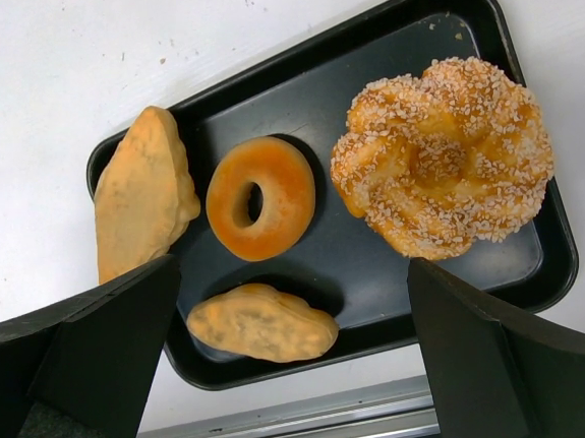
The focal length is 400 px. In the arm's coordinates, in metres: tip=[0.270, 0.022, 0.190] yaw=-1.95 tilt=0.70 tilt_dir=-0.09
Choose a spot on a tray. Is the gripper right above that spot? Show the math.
Tray: at (379, 277)
Going straight down, the gripper lands at: (353, 194)
Gap right in the picture: about 0.023 m
Gap up in the picture: about -0.068 m
Picture right, in the arm's axes = (cos(yaw), sin(yaw)) = (cos(-1.95), sin(-1.95)) = (-0.370, -0.929)
Picture up, in the arm's axes = (-sin(yaw), cos(yaw)) = (0.929, -0.370)
Move = gap right * picture right + gap up * picture up = 0.023 * (-0.370, -0.929) + (-0.068) * (0.929, -0.370) = (-0.072, 0.004) m
Goal = tip + move = (0.270, 0.022) + (-0.072, 0.004) = (0.198, 0.026) m
Distance to move = sqrt((-0.072)^2 + 0.004^2) = 0.072 m
Lined up (within 0.02 m)? 0.072 >= 0.02, so no
